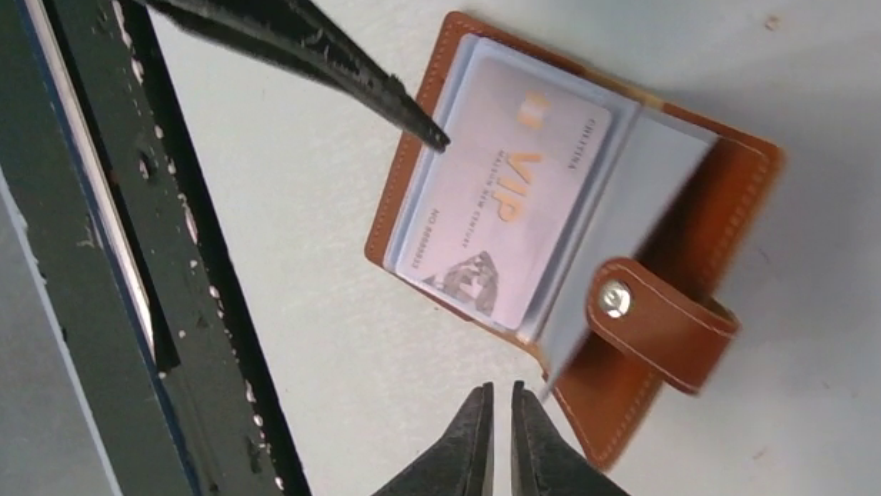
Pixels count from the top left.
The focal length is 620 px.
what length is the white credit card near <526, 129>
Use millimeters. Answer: 87 mm.
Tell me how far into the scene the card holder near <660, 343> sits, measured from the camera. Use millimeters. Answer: 153 mm.
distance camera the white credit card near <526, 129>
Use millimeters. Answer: 219 mm.
